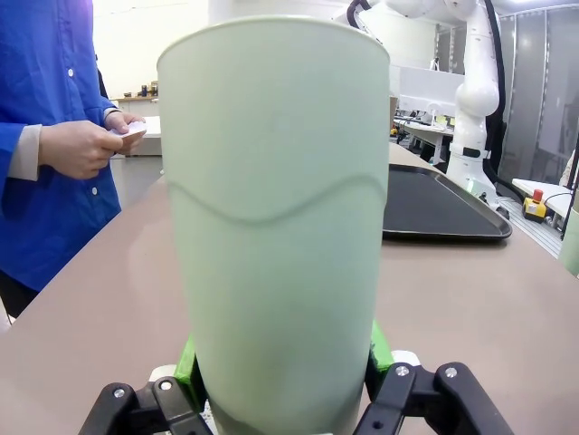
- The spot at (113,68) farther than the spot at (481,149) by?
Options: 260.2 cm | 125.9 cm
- 260.2 cm
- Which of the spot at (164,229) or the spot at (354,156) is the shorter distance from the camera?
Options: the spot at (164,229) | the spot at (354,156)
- the spot at (354,156)
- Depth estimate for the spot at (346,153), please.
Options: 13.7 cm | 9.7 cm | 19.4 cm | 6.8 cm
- 6.8 cm
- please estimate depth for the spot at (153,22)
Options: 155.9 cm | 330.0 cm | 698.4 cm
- 330.0 cm
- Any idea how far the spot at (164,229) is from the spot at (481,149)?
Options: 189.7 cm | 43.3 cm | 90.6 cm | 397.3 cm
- 90.6 cm
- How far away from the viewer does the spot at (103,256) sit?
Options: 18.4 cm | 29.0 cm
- 29.0 cm
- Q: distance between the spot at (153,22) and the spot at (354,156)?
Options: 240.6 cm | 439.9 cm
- 439.9 cm
